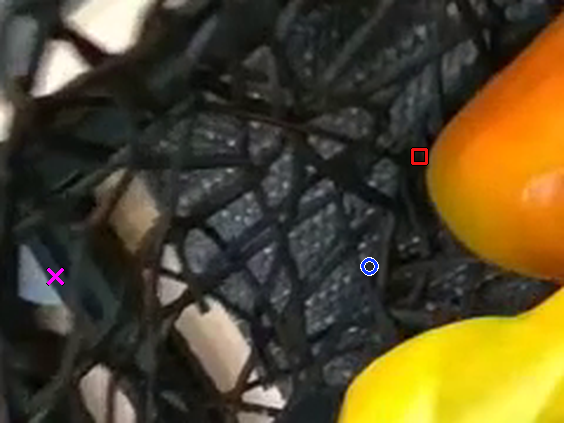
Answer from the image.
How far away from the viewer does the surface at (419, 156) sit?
Around 8.4 inches.
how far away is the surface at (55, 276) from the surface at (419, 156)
Around 4.6 inches.
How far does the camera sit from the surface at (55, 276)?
Around 9.5 inches.
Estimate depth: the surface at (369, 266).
Around 8.8 inches.
